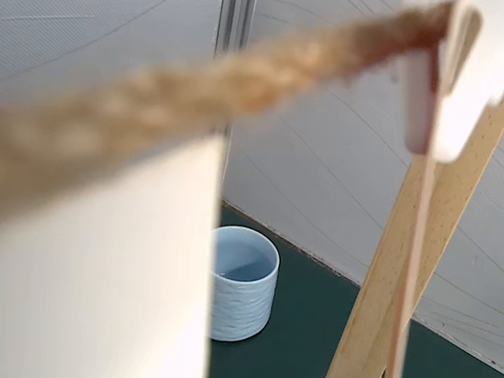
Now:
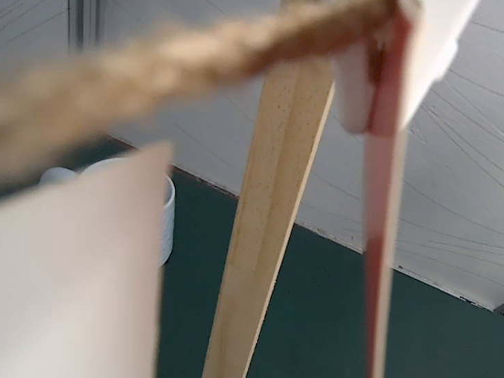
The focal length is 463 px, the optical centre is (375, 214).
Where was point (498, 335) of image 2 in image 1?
out of view
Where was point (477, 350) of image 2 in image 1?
out of view
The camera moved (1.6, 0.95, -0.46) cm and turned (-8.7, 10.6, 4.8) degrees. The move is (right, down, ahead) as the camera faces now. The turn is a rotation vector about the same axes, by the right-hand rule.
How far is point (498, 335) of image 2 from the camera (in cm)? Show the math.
Same point in image 1: out of view, so can't triangulate
Estimated depth ≈ 66.4 cm
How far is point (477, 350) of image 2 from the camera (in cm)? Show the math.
Same point in image 1: out of view, so can't triangulate
Estimated depth ≈ 62.8 cm
